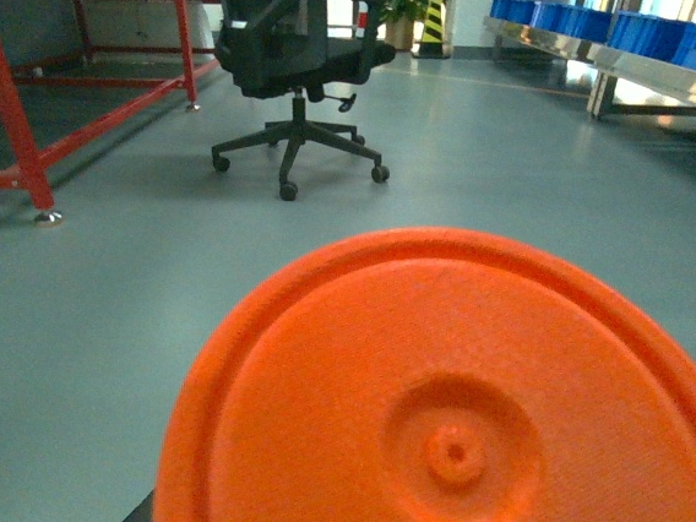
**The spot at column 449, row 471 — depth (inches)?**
roughly 2.9in

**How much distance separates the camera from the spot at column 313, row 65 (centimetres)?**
roughly 146.0cm

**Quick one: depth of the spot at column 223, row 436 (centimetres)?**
roughly 7.8cm

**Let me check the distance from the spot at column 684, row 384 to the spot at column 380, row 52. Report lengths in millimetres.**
roughly 1793mm

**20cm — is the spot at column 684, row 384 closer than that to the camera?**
yes

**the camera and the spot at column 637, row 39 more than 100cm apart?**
yes

